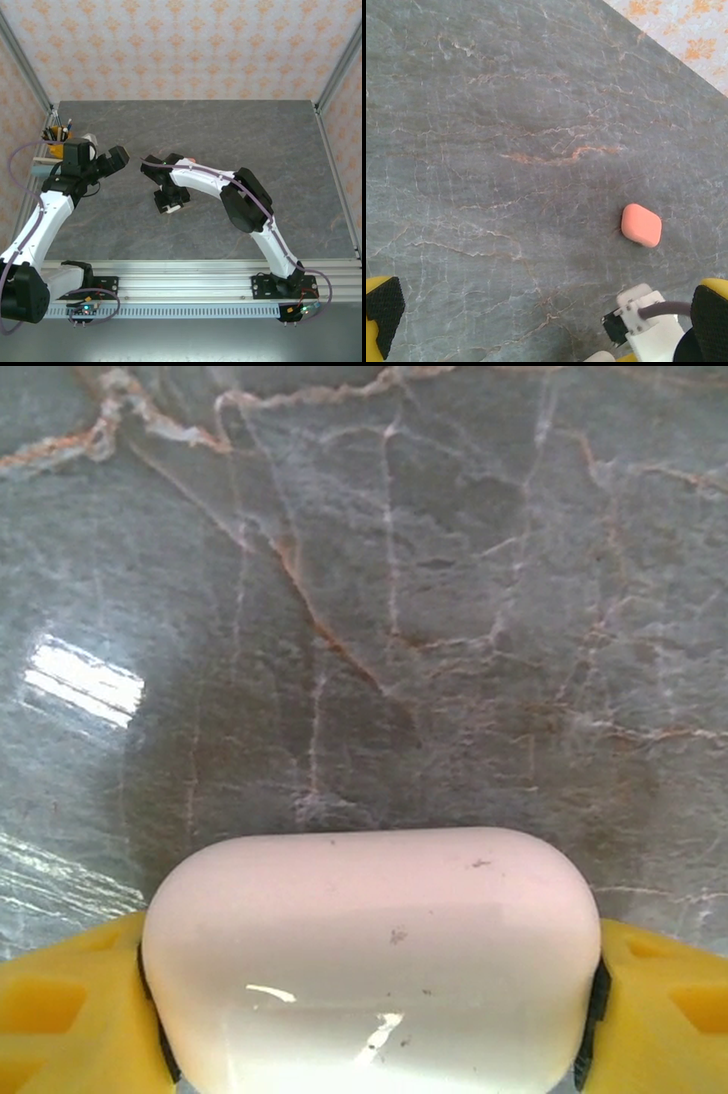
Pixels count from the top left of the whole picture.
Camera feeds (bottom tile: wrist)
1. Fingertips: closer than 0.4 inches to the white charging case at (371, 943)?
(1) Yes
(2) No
(2)
